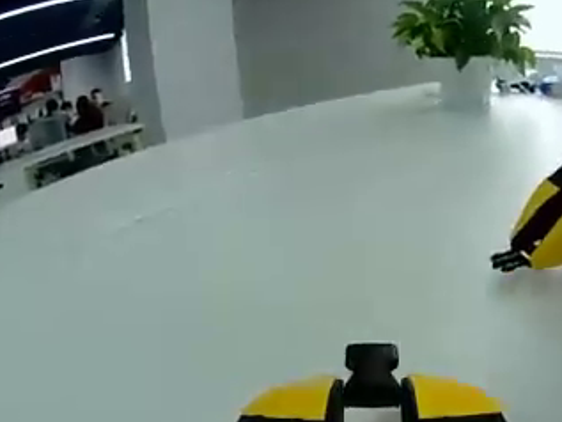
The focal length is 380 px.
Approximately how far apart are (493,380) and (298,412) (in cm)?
9.9

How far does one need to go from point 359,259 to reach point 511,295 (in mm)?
107

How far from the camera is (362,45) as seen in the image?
101.06 inches

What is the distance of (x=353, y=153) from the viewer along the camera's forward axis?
1.751 ft

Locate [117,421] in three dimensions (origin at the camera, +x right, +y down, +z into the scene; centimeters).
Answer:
(-8.6, 10.1, 15.4)

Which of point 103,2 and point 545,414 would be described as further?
point 103,2

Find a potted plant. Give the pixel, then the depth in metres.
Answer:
[465, 29], 0.720 metres

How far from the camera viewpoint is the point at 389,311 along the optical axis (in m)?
0.198

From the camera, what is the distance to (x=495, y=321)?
16.6 centimetres

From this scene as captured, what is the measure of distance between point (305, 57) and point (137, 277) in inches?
121.57

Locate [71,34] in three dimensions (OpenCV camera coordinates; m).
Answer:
(-3.212, -2.475, 4.473)

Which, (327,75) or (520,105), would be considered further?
(327,75)

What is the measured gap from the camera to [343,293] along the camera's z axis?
22.4cm

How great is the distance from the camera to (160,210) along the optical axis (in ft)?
1.461

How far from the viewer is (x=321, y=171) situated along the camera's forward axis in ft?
1.558

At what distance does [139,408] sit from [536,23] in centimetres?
250.1

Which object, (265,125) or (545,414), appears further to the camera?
(265,125)

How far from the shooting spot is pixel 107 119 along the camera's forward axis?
13.284ft
